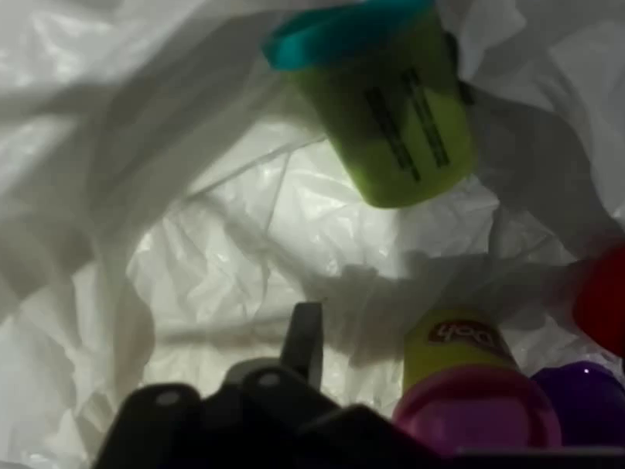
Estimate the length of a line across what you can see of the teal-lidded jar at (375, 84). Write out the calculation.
Real span ≈ 5.6 cm
Endpoints: (340, 5), (427, 199)
Apparent span = √((427 − 340)² + (199 − 5)²) = 213 px
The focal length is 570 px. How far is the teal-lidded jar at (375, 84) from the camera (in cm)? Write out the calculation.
Depth = focal length × real span ÷ apparent span = 570 × 5.6 ÷ 213 = 15.0 cm
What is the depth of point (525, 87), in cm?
12.3
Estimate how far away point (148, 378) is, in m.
0.223
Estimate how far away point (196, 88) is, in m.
0.178
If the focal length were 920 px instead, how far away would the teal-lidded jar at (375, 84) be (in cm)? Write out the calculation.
Depth = focal length × real span ÷ apparent span = 920 × 5.6 ÷ 213 = 24.2 cm
